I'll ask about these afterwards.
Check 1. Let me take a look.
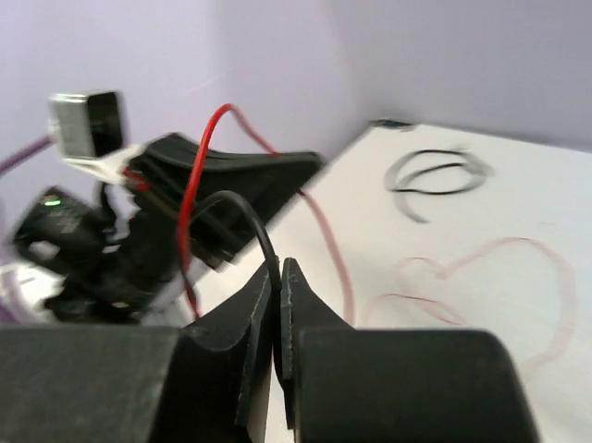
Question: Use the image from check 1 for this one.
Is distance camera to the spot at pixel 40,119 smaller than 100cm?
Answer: Yes

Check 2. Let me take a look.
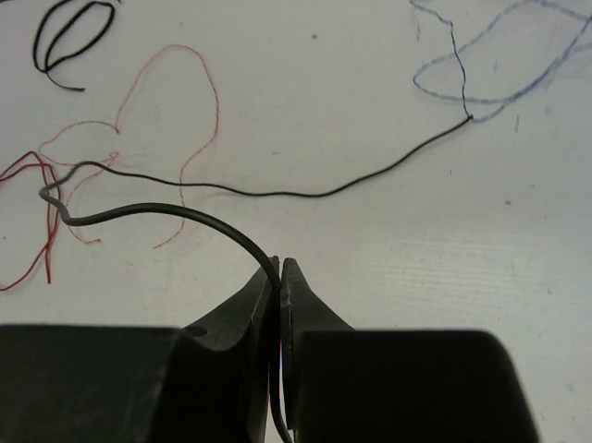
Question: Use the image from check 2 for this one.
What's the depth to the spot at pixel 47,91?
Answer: Its depth is about 58.1cm.

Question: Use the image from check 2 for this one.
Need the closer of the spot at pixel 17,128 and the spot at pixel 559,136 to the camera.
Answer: The spot at pixel 559,136, I think.

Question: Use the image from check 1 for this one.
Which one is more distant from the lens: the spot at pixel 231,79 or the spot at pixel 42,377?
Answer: The spot at pixel 231,79 is farther.

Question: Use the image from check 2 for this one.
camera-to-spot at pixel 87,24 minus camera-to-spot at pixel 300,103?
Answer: 18.9cm farther.

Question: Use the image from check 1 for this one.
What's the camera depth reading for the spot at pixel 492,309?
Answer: Around 49.4cm.

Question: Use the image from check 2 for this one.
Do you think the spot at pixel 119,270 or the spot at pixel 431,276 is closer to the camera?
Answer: Going with the spot at pixel 431,276.

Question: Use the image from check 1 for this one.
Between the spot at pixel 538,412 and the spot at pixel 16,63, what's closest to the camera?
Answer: The spot at pixel 538,412 is closer to the camera.

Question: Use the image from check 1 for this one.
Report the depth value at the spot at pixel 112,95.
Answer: 25.4cm from the camera.

